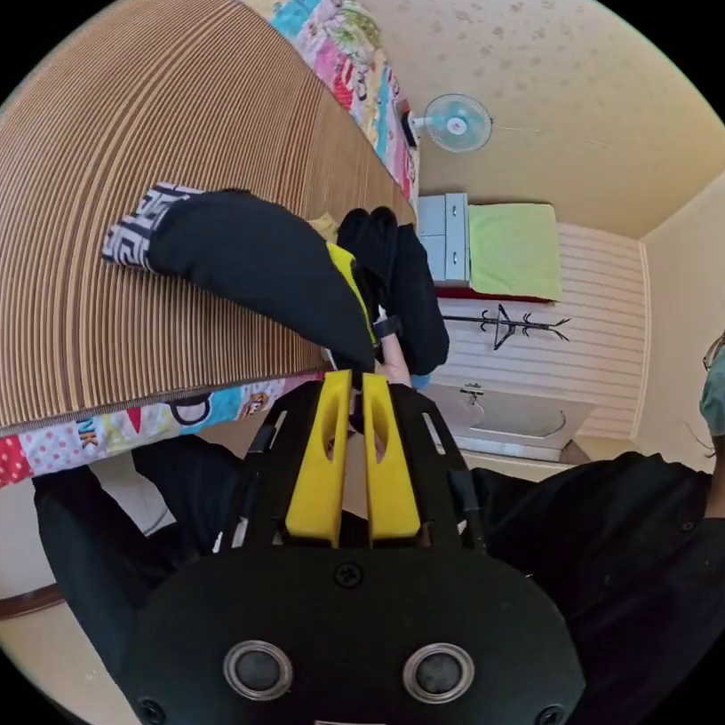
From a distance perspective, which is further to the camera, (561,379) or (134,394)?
(561,379)

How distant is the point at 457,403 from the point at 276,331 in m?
2.12

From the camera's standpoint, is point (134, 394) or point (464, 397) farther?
point (464, 397)

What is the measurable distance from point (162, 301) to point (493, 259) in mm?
2567

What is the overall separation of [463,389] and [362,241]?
1.89m

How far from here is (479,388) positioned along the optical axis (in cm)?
207.0

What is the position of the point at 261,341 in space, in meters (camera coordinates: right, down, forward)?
(-0.194, -0.042, 0.460)

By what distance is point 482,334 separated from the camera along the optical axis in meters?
2.42

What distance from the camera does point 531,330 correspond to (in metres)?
2.19

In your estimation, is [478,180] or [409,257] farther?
[478,180]

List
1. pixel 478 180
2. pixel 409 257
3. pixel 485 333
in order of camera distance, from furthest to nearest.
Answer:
pixel 485 333, pixel 478 180, pixel 409 257

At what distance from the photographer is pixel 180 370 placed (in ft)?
1.02

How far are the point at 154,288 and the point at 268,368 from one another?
26.5cm

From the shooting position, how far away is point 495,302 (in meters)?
2.32

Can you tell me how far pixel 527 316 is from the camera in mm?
2192

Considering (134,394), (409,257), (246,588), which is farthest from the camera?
(409,257)

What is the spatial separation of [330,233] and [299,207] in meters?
0.10

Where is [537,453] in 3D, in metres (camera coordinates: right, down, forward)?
(1.875, 0.941, 2.185)

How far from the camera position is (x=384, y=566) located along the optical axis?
4.5cm

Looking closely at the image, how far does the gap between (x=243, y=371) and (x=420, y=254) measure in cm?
47.8

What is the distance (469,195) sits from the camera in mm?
2112

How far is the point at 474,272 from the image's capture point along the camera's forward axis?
221.5 cm

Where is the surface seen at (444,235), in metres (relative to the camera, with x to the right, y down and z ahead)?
(0.770, -1.196, 2.133)
